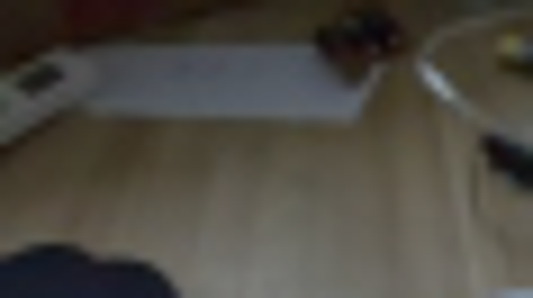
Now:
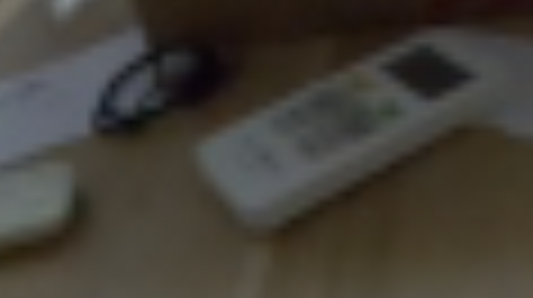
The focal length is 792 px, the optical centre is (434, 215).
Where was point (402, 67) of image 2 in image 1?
[26, 79]
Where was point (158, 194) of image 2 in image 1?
out of view
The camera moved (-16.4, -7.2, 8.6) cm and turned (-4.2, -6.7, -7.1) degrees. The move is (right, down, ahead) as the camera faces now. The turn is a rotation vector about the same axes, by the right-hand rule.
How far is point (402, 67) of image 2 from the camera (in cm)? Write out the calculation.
In image 1: (26, 79)
Lens distortion: too large to triangulate
Depth ≈ 34.9 cm
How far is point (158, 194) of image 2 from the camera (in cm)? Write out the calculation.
In image 1: out of view, so can't triangulate
Depth ≈ 32.8 cm
